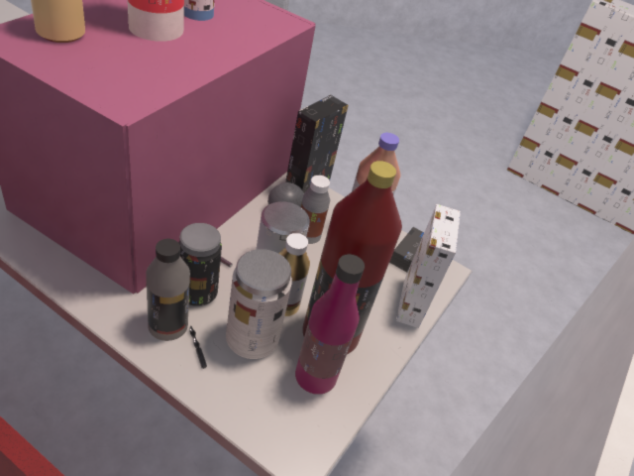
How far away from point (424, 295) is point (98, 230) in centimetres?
47.6

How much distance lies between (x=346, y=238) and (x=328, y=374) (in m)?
0.193

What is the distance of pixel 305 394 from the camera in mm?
792

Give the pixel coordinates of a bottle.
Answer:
(330, 329)

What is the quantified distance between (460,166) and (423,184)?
0.244m

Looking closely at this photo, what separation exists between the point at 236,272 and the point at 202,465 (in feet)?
2.632

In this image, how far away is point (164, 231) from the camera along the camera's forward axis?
0.843 metres

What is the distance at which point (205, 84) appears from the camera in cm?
75.1

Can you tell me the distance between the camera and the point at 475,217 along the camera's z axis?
219.0 cm

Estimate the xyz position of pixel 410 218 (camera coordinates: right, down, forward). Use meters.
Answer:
(0.341, -0.070, 2.118)

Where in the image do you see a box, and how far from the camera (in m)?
(429, 265), 0.818 m

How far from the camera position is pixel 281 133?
40.37 inches

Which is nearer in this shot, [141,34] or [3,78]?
[3,78]

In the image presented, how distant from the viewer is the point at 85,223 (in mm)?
822

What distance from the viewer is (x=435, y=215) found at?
841 millimetres

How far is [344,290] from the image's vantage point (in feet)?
2.189

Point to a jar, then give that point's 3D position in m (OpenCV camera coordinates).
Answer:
[258, 302], at (-0.074, 0.081, 0.725)

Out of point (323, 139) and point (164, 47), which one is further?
point (323, 139)

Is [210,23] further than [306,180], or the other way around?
[306,180]

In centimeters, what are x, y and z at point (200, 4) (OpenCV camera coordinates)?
(-17.2, -34.5, 85.8)
